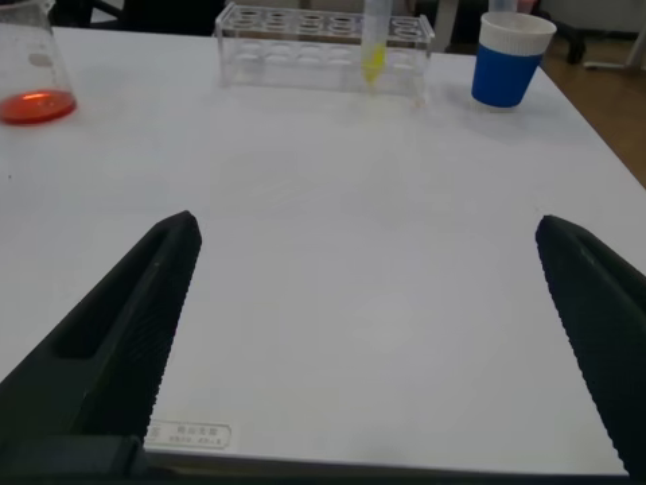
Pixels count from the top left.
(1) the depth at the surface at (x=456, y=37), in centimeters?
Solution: 294
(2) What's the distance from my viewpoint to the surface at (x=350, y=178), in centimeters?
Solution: 39
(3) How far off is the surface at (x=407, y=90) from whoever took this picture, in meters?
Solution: 0.52
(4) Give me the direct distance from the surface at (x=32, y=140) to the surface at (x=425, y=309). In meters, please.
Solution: 0.39
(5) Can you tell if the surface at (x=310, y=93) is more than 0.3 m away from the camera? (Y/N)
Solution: Y
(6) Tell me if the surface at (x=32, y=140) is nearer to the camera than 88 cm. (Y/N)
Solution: Y
